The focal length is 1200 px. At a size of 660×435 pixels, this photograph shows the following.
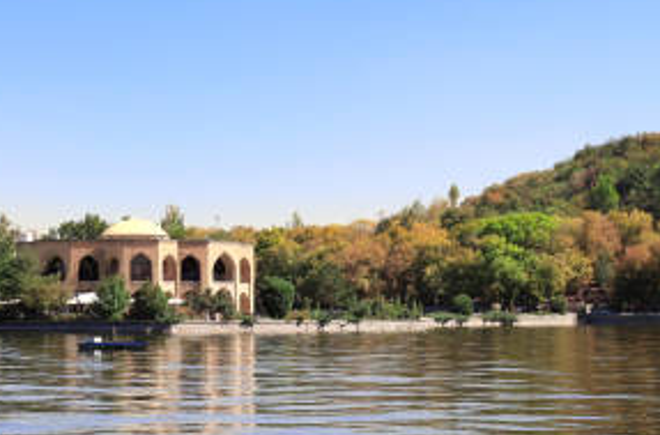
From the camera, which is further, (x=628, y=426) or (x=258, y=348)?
(x=258, y=348)

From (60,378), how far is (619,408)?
1666 centimetres

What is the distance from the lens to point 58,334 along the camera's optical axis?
7060cm

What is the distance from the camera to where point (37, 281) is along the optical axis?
7424 centimetres

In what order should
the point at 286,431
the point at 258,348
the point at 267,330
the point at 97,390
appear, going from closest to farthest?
the point at 286,431
the point at 97,390
the point at 258,348
the point at 267,330

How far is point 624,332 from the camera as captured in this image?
76863 mm

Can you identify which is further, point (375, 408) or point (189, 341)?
point (189, 341)

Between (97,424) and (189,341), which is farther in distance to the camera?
(189,341)

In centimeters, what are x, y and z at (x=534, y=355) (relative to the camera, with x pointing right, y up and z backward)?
(827, -564, -4983)

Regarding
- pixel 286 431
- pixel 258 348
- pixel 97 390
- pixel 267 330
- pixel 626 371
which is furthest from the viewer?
pixel 267 330

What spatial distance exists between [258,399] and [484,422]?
6.85m

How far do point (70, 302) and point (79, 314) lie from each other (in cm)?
102

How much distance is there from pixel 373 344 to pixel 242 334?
13.8m

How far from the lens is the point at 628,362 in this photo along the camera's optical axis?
44293 mm

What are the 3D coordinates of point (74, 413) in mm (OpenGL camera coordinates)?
(-5400, -4151, -24957)

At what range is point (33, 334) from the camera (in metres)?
70.2

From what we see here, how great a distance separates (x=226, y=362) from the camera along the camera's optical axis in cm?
4427

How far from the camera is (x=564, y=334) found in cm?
7399

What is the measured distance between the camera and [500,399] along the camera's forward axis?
29020 millimetres

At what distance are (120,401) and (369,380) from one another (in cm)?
927

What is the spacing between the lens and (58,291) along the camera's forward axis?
246ft

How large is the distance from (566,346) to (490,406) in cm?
3170

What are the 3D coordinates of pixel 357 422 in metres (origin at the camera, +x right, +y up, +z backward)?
(0.52, -3.98, -23.42)
